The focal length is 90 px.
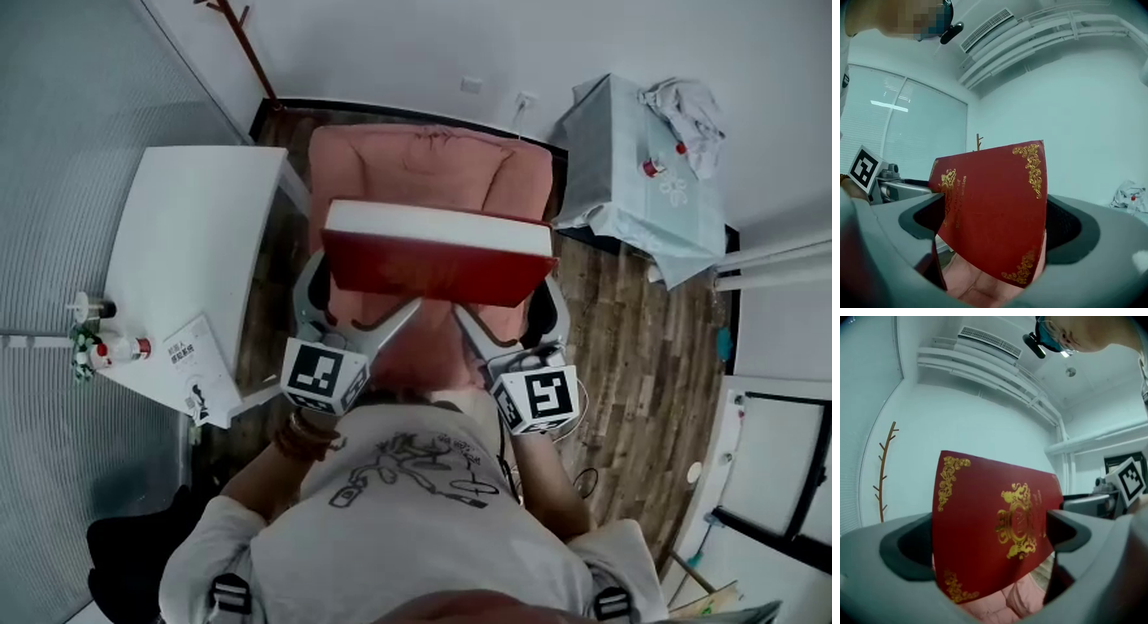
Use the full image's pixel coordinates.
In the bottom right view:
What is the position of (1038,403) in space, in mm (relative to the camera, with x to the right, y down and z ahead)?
(876, -1300, 1437)

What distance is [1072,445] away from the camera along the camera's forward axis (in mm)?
1325

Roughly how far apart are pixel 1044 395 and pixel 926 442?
2186 millimetres

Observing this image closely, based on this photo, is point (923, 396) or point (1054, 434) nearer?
point (923, 396)

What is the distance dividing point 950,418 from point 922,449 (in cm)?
54.5

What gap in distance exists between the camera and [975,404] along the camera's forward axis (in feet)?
3.973

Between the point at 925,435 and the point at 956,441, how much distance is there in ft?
1.250

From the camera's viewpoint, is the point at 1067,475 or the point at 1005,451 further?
the point at 1067,475

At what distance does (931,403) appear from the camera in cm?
90.9

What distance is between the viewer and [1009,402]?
61.39 inches

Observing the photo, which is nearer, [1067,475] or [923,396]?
[923,396]

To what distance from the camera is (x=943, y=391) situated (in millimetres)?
989

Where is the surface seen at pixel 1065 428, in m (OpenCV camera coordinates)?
(1.668, -0.962, 1.705)

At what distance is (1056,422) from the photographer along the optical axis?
171.5cm

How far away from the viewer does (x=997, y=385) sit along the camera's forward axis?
1114 millimetres

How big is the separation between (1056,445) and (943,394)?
2184mm

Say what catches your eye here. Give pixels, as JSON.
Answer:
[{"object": "book", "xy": [993, 527]}]

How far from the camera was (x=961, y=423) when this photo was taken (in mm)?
1092
